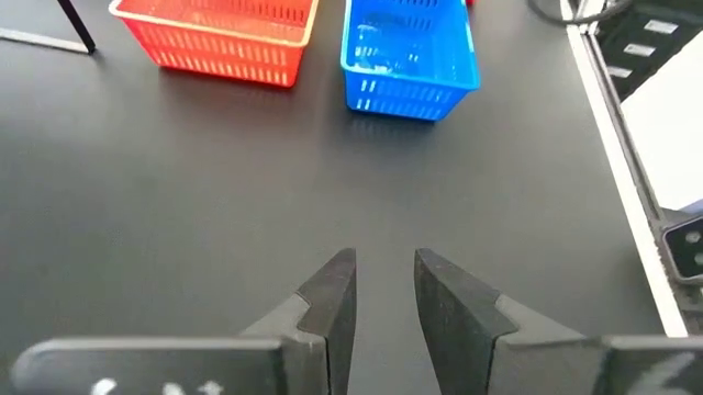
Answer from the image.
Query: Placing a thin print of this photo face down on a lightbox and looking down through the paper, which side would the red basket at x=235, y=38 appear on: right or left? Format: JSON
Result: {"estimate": "right"}
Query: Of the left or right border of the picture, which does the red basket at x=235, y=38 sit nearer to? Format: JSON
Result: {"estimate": "left"}
